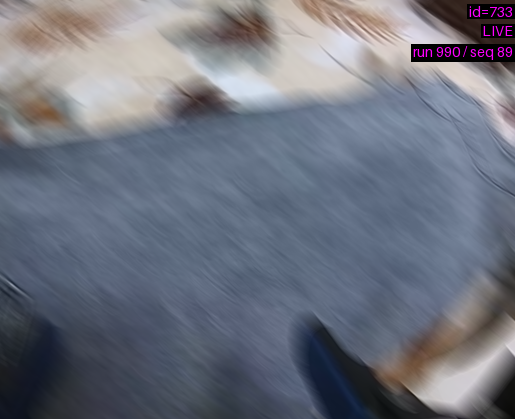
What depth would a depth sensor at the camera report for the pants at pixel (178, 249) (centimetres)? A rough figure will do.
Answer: 19
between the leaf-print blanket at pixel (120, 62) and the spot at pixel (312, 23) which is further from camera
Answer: spot at pixel (312, 23)
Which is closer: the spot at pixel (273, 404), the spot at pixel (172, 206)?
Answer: spot at pixel (273, 404)
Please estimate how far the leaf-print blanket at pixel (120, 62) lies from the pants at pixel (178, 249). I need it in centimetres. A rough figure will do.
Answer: 23
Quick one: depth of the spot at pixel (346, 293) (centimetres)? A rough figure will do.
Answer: 19
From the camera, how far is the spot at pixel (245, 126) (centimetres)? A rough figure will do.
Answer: 25
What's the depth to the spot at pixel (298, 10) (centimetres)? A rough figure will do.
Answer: 42
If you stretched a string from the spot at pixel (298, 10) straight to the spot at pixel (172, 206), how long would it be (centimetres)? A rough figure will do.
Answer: 36
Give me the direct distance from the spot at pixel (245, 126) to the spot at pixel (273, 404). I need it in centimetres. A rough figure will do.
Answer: 18
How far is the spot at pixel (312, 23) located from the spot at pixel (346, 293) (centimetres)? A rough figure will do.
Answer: 35
